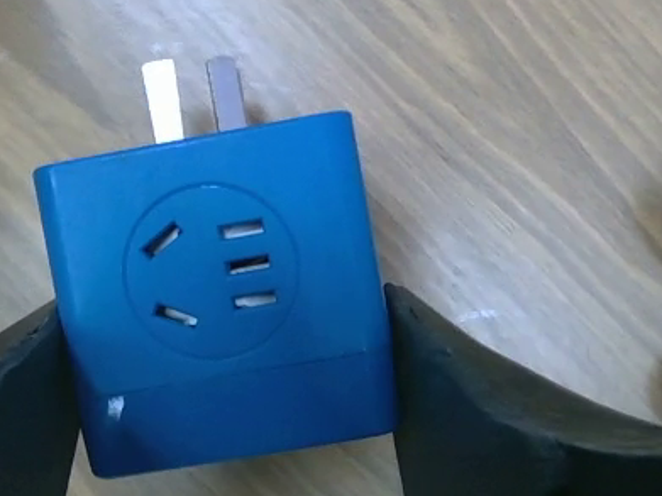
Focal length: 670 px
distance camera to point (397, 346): 13.1 cm
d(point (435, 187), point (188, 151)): 8.4 cm
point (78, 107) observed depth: 17.5 cm
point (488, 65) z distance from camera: 17.5 cm
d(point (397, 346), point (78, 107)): 10.8 cm
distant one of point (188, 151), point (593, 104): point (593, 104)
